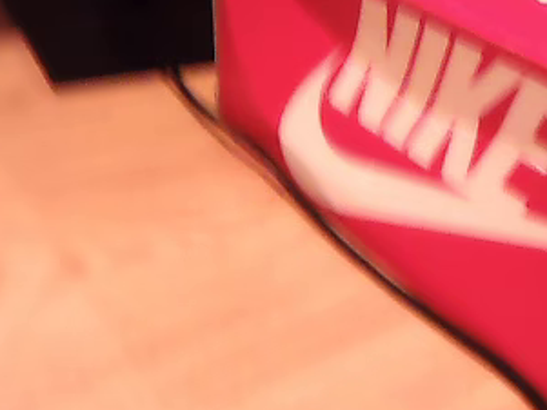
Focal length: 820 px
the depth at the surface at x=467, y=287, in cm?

29.8 cm

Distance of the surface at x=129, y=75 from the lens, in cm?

49.4 cm

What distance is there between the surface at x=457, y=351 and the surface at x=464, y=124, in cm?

8.4 cm

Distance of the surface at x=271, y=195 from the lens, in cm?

39.1 cm

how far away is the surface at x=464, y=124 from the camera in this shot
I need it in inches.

11.3 in

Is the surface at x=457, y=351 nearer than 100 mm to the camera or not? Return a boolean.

false

